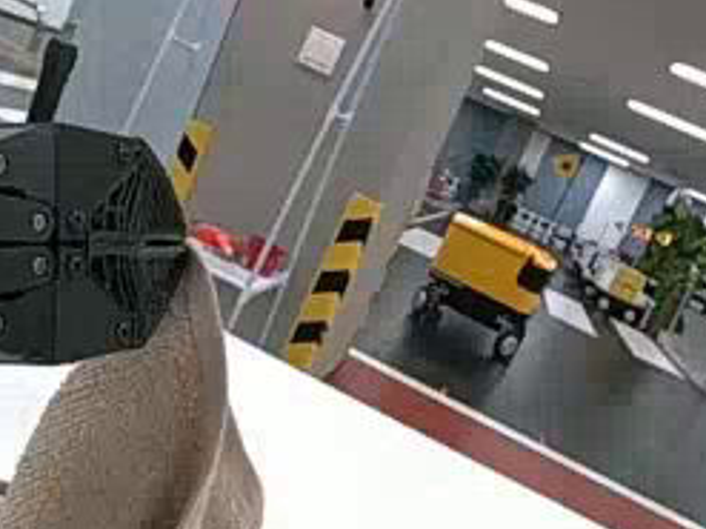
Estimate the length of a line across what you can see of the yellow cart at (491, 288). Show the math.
Actual size: about 72.0 cm
Edge pixels: (433, 261), (536, 310)
Size in pixels = sqrt((536 - 433)^2 + (310 - 261)^2) = 114 px
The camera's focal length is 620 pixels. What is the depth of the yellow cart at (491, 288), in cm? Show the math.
Depth = focal length * actual size / size in pixels = 620 * 72.0 / 114 = 391.6 cm
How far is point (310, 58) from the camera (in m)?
1.975
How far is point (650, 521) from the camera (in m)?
2.661
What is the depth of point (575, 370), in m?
4.632
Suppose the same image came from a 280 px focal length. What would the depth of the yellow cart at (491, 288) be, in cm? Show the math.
Depth = focal length * actual size / size in pixels = 280 * 72.0 / 114 = 176.8 cm
